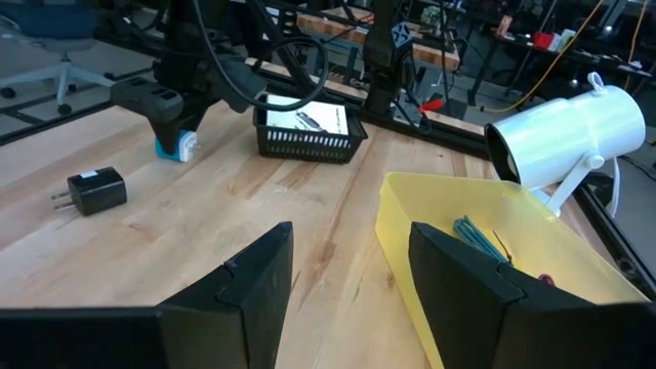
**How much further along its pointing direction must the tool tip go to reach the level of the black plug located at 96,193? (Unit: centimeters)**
About 18 centimeters.

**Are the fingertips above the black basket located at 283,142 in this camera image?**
No.

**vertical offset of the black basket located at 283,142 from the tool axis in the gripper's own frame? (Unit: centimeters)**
Move 5 centimeters down.

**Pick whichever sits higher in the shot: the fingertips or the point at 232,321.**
In the shot, the fingertips appear higher than the point at 232,321.

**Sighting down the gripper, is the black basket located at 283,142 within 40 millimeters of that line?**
no

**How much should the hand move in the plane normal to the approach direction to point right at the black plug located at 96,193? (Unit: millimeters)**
Move the gripper 221 millimeters left and 60 millimeters down.

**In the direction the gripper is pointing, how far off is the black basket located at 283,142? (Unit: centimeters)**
Roughly 34 centimeters.

